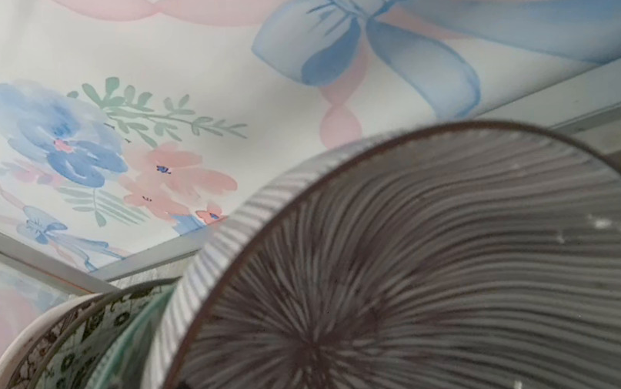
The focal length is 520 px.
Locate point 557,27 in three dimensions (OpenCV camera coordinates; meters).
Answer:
(0.098, -0.068, 0.250)

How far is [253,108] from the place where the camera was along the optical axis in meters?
0.334

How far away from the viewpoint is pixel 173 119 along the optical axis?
362mm

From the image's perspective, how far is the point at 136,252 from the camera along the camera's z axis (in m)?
0.616

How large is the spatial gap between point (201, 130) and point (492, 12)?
7.74 inches

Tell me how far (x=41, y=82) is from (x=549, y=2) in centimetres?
31.5

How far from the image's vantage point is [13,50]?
32.4 centimetres

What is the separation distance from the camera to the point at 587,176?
124 millimetres

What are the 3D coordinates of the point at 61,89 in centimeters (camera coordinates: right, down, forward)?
(-18.7, -7.2, 35.5)

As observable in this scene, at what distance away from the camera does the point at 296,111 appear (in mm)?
329

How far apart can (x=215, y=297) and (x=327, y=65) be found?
229 millimetres

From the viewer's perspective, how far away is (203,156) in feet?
1.302

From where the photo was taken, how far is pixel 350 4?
0.833 feet

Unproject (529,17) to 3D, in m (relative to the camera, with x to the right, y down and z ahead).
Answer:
(0.087, -0.072, 0.248)

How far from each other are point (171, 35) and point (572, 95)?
0.193m

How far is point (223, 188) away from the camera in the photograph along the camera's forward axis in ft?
1.411

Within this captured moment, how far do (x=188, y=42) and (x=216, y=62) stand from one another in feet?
0.066
